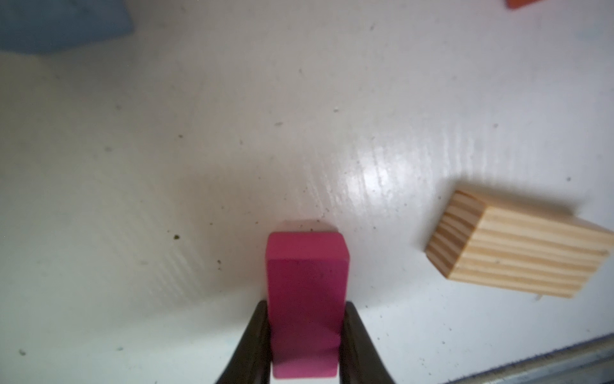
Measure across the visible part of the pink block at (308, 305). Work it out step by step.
Physical size ≈ 2.7 cm
Edge pixels: (268, 305), (344, 305)
Apparent size = 344 - 268 = 76 px
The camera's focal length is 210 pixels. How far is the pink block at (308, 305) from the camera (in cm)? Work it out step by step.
Depth = focal length * physical size / apparent size = 210 * 2.7 / 76 = 7.5 cm
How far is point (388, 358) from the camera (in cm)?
11.4
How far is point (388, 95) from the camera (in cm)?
6.5
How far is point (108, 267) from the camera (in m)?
0.080
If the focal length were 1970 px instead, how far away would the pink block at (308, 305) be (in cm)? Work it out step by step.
Depth = focal length * physical size / apparent size = 1970 * 2.7 / 76 = 70.0 cm
